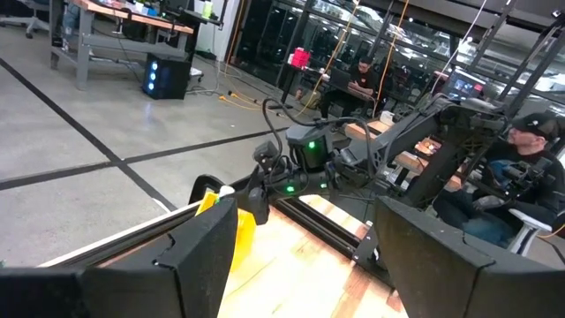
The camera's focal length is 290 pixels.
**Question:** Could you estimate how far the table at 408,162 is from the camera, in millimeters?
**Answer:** 1668 mm.

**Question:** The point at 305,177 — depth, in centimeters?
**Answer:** 50.5 cm.

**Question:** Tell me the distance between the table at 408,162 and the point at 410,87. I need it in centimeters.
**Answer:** 305.7 cm.

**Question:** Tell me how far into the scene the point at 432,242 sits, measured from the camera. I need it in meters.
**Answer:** 0.072 m.

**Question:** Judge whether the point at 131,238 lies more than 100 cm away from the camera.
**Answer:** Nope.

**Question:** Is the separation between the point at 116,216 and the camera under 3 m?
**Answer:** Yep.

